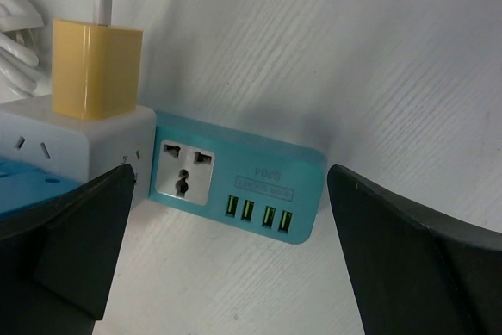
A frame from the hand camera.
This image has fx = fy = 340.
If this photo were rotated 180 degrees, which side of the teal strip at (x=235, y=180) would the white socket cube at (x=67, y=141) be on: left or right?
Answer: right
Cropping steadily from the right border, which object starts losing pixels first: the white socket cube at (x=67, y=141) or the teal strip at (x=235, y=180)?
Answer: the teal strip
